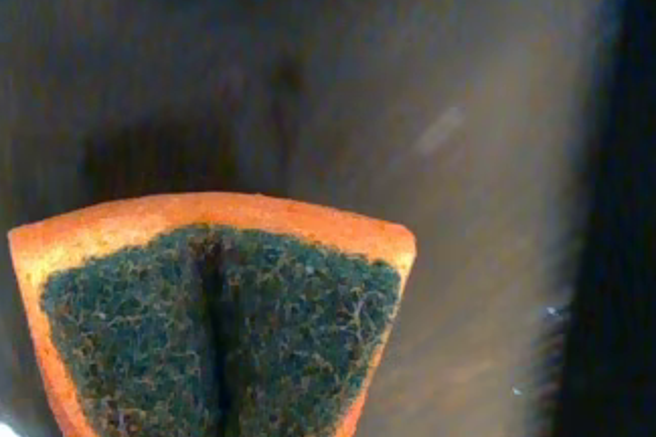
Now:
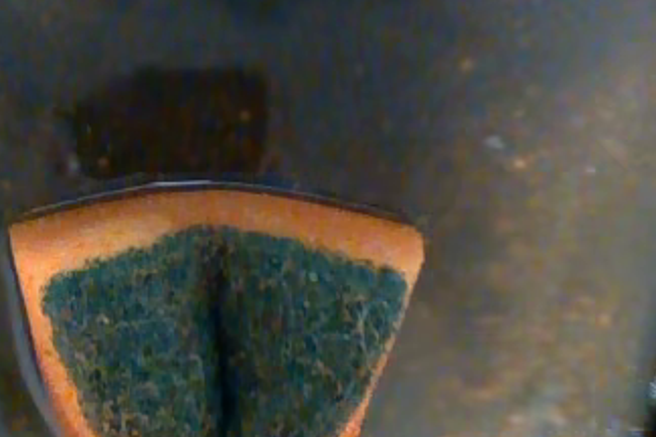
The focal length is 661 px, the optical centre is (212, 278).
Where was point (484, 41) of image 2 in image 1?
[375, 74]
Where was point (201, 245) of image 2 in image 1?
moved
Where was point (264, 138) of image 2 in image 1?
[225, 143]
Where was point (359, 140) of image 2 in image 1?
[292, 144]
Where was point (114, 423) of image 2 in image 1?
moved
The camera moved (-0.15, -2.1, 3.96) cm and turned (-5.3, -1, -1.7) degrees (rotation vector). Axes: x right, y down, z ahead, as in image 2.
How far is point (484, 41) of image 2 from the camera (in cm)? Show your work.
In image 1: (375, 74)
Lens distortion: small
With the camera's turn undone = (375, 74) rotated by (5.3, 1, 1.7) degrees = (400, 9)
Disparity in x = 400 − 484 = -84 px
Pixels from centre = 400 − 212 = 188 px
Depth = (focal length × move right − pixels from centre × move ahead) / disparity = (661 × (-0.15) − 188 × 3.96) / (-84) = (-99.15 − 744.48) / (-84) = -843.63 / (-84) = 10.0 cm
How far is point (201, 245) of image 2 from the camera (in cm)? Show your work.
In image 1: it moved, so can't triangulate
Depth ≈ 8.8 cm
